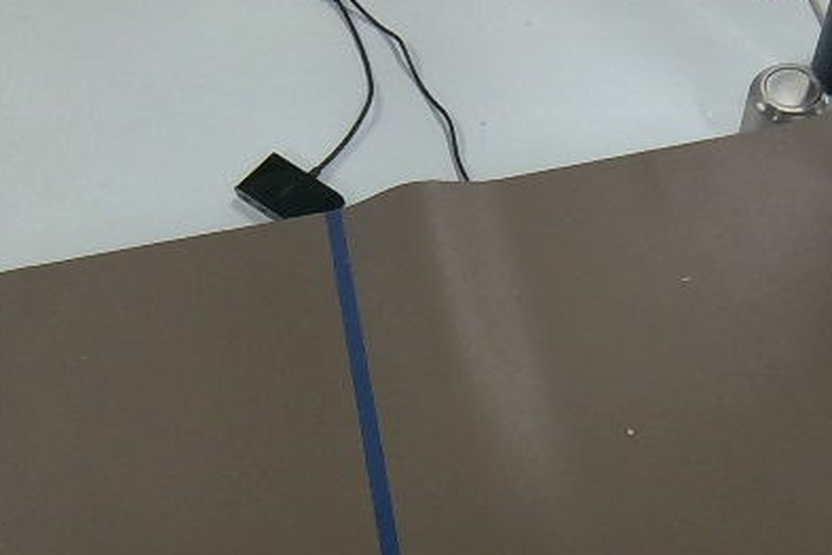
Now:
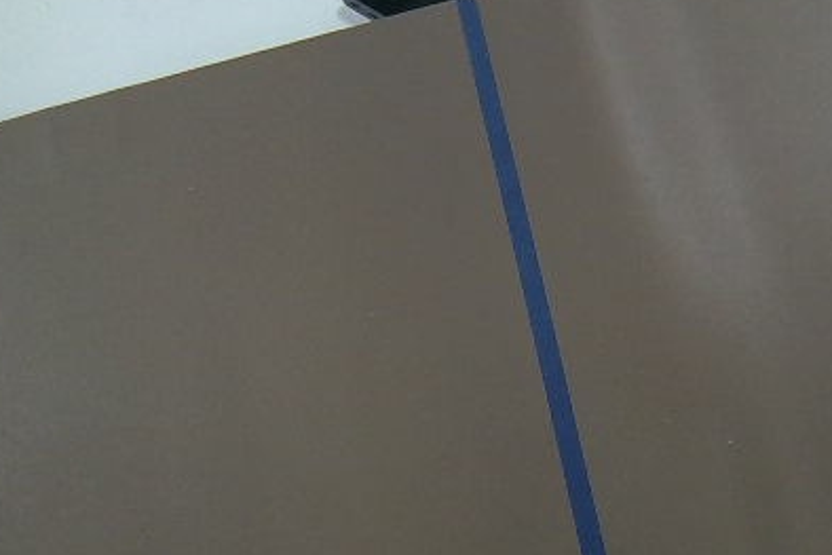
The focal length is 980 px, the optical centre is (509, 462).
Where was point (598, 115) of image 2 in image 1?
[438, 316]
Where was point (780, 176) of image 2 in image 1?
[581, 375]
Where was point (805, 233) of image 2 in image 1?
[599, 422]
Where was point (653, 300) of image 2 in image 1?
[474, 473]
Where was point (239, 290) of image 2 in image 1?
[120, 448]
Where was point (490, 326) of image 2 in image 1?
[337, 488]
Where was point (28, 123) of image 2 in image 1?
out of view
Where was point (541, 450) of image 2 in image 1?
out of view
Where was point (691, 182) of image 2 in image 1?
[510, 376]
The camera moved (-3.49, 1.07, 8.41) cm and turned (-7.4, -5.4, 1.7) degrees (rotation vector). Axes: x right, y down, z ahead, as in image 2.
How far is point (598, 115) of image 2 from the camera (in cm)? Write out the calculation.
Same point in image 1: (438, 316)
Lens distortion: small
With the camera's turn undone = (438, 316) rotated by (7.4, 5.4, -1.7) degrees = (524, 185)
Disparity in x = 524 - 598 = -74 px
Pixels from centre = 524 - 509 = 15 px
Depth = (focal length * move right - pixels from centre * move ahead) / disparity = (980 * (-3.49) - 15 * 8.41) / (-74) = (-3420.2 - 126.15) / (-74) = -3546.35 / (-74) = 47.9 cm
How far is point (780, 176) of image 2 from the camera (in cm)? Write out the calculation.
Same point in image 1: (581, 375)
Lens distortion: small
With the camera's turn undone = (581, 375) rotated by (7.4, 5.4, -1.7) degrees = (673, 240)
Disparity in x = 673 - 780 = -107 px
Pixels from centre = 673 - 509 = 164 px
Depth = (focal length * move right - pixels from centre * move ahead) / disparity = (980 * (-3.49) - 164 * 8.41) / (-107) = (-3420.2 - 1379.24) / (-107) = -4799.44 / (-107) = 44.9 cm
